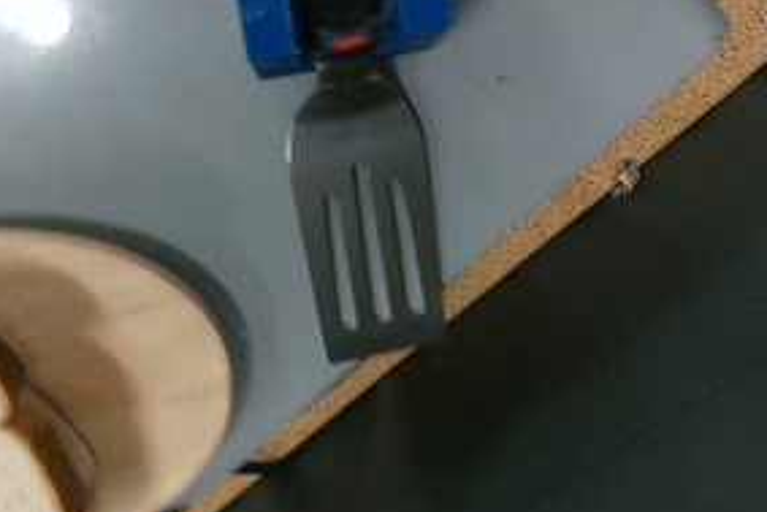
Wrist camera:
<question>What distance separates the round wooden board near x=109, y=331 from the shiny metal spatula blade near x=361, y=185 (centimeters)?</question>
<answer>8.8 centimeters</answer>
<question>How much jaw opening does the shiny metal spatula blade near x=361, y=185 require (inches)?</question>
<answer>1.7 inches</answer>
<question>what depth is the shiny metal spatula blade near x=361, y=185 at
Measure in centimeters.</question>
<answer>25.7 centimeters</answer>
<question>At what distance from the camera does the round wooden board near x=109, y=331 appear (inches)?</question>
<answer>9.8 inches</answer>
